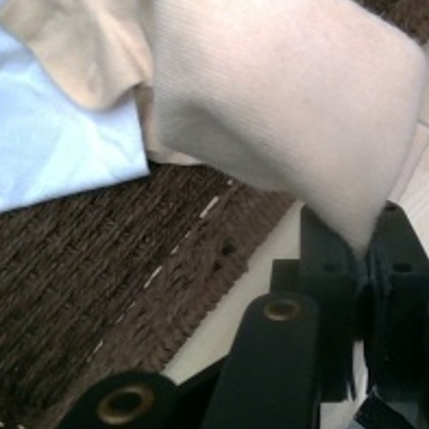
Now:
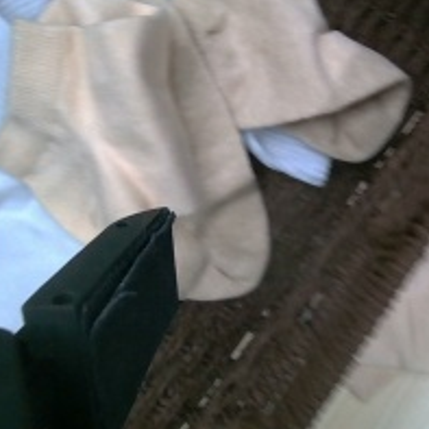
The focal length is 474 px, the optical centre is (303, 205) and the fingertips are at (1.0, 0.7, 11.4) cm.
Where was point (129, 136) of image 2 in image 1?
[132, 11]
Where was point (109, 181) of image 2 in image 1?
[113, 48]
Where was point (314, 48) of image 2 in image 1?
out of view
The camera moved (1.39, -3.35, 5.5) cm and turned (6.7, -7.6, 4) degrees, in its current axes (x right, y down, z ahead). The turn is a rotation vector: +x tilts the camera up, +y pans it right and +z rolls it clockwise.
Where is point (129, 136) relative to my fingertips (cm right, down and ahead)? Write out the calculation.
Match in image 1: (132, 11)
Lens distortion: small
Corrected for the turn = (132, 11) rotated by (-6.7, 7.6, -4) degrees = (195, 88)
Shift in x = 195 − 129 = 66 px
Pixels from centre = 195 − 303 = -108 px
Depth = (focal length × move right − pixels from centre × move ahead) ÷ shift = (474 × 1.39 − (-108) × 5.5) ÷ 66 = (658.86 − (-594)) ÷ 66 = 1252.86 ÷ 66 = 19.0 cm
Right of the camera = (x − centre x) × depth ÷ focal length = (129 − 303) × 19.0 ÷ 474 = -7.0 cm
Down from the camera = (y − centre y) × depth ÷ focal length = (136 − 205) × 19.0 ÷ 474 = -2.8 cm
From the fingertips = (right, down, depth) − fingertips = (-7.0, -2.8, 19.0) − (1.0, 0.7, 11.4) = (-8.0, -3.5, 7.6) cm
Between the fingers? no
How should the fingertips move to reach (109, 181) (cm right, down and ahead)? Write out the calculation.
Match in image 1: (113, 48)
Lens distortion: small
Corrected for the turn = (113, 48) rotated by (-6.7, 7.6, -4) degrees = (179, 123)
Shift in x = 179 − 109 = 70 px
Pixels from centre = 179 − 303 = -124 px
Depth = (focal length × move right − pixels from centre × move ahead) ÷ shift = (474 × 1.39 − (-124) × 5.5) ÷ 70 = (658.86 − (-682)) ÷ 70 = 1340.86 ÷ 70 = 19.2 cm
Right of the camera = (x − centre x) × depth ÷ focal length = (109 − 303) × 19.2 ÷ 474 = -7.9 cm
Down from the camera = (y − centre y) × depth ÷ focal length = (181 − 205) × 19.2 ÷ 474 = -1.0 cm
From the fingertips = (right, down, depth) − fingertips = (-7.9, -1.0, 19.2) − (1.0, 0.7, 11.4) = (-8.9, -1.7, 7.8) cm
Between the fingers? no
